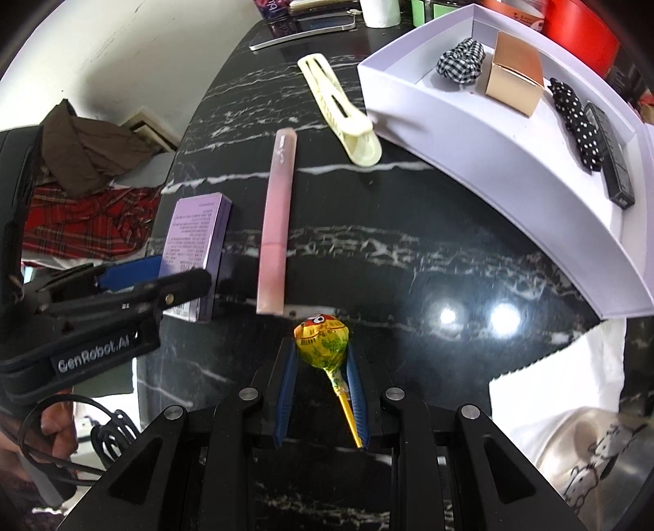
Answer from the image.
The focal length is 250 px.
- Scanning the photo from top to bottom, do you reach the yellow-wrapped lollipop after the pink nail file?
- yes
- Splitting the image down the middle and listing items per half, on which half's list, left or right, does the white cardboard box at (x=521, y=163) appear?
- right
